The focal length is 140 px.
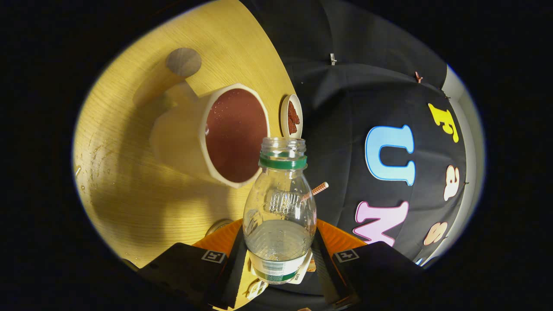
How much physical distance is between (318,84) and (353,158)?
0.539m

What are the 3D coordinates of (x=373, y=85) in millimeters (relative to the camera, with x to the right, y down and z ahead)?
(571, -532, 595)

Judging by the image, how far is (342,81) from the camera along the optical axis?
0.662 m

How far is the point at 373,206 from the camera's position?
1.579 feet

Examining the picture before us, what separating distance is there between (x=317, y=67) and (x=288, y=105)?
0.514 metres

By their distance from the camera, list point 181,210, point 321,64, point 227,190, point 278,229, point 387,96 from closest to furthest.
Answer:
point 278,229, point 181,210, point 227,190, point 387,96, point 321,64

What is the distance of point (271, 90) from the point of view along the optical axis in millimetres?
401

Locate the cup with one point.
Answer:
(208, 134)

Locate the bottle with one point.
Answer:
(279, 216)

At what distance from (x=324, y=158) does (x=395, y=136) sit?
39.1cm

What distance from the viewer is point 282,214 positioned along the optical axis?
9.4cm

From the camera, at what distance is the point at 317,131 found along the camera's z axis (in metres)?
0.664

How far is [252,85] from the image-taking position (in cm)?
30.3

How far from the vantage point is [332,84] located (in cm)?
68.3

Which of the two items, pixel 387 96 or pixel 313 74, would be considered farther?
pixel 313 74

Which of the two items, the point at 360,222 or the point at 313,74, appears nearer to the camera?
the point at 360,222

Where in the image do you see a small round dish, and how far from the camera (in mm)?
(291, 116), 500 mm

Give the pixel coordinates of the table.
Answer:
(129, 181)

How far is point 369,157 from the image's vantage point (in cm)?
53.7

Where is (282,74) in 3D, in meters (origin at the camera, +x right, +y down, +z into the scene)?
(0.011, -0.409, 0.481)

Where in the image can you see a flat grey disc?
(184, 61)

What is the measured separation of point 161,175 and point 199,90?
152 mm
